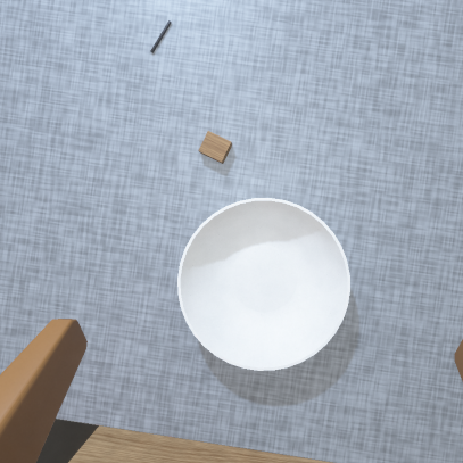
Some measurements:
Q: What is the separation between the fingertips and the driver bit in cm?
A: Approximately 42.1 centimeters.
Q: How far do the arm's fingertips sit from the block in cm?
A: 33.0 centimeters, roughly.
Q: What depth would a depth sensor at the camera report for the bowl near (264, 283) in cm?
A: Its depth is about 41.5 centimeters.
